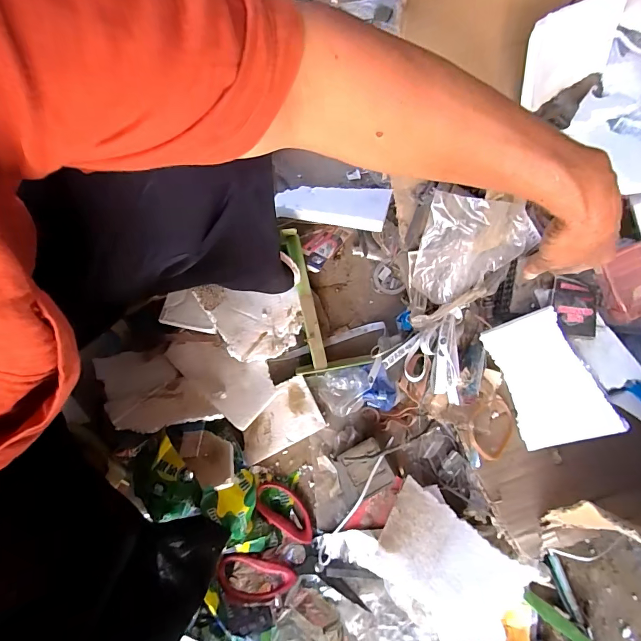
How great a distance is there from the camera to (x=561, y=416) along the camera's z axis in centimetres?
48.8

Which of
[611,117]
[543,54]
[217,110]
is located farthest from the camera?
[611,117]

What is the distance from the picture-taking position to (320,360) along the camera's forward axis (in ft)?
1.757

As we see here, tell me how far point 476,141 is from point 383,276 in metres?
0.368

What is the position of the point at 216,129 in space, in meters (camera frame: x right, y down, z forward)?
(-0.048, -0.089, 0.177)

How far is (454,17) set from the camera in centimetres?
42.2

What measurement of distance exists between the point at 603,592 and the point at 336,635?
1.223ft

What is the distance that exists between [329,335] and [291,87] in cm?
41.7

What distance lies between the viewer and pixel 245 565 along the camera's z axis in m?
0.507

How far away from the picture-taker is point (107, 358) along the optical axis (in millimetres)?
544

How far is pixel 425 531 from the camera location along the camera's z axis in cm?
48.3

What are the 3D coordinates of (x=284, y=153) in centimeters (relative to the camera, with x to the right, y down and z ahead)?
(-5.8, -27.0, 61.5)

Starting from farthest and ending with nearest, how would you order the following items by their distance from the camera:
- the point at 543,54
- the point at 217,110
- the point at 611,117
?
the point at 611,117 > the point at 543,54 > the point at 217,110

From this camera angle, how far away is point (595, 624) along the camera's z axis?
0.513 metres

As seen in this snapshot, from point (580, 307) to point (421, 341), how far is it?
20.2 centimetres

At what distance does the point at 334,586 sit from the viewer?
0.504 m

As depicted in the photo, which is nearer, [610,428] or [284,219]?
[610,428]

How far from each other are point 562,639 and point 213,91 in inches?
28.38

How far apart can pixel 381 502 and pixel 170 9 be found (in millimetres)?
553

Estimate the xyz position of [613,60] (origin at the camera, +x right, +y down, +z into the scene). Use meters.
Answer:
(0.399, -0.355, 0.518)

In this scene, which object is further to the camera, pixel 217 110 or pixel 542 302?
pixel 542 302

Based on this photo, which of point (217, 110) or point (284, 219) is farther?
point (284, 219)

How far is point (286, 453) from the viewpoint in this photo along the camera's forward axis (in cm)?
54.7
